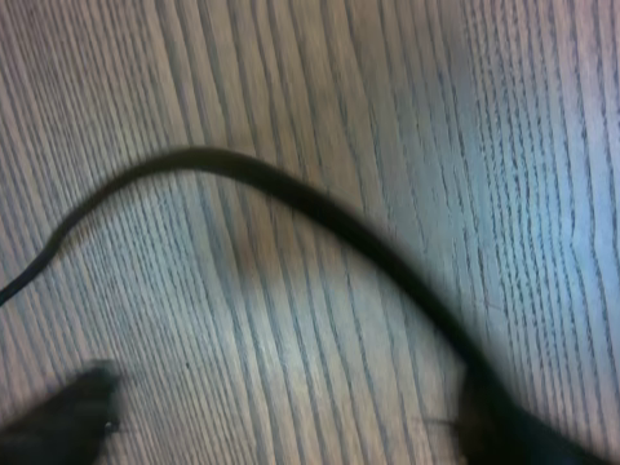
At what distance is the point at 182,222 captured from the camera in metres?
0.169

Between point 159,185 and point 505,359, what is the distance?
6.58 inches

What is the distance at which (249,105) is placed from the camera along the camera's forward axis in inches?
6.40

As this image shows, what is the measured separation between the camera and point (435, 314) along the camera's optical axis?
7.20 inches

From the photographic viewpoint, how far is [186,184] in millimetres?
167

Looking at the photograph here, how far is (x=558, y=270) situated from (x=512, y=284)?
0.067ft

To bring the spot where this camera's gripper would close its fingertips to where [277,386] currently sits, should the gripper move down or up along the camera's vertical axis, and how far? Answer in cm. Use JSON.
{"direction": "down", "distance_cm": 3.4}

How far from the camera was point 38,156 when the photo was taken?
0.161 m

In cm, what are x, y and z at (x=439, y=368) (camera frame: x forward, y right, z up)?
(18.9, 5.7, -6.0)

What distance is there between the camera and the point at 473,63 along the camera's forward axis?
166 millimetres

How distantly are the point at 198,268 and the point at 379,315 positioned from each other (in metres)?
0.080

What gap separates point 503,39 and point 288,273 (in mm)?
125

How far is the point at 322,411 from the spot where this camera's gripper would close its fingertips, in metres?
0.105

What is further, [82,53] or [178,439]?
[178,439]

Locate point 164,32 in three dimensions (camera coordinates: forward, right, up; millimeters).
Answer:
(156, -55, 76)

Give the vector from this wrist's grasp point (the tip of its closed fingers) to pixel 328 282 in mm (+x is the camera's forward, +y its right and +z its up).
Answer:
(84, 13, 13)

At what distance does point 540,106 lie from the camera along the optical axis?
0.171 meters

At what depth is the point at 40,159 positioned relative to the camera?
161mm

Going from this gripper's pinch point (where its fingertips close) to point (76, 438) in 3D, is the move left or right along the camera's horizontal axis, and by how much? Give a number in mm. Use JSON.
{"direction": "left", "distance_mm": 36}

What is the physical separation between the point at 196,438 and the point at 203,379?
0.030m

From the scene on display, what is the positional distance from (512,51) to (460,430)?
0.144 meters

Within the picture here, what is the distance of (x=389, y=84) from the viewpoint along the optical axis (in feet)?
0.540

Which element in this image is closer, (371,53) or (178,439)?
(371,53)

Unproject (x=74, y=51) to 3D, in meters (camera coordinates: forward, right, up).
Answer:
(0.155, -0.090, 0.070)

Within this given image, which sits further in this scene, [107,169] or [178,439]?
[178,439]
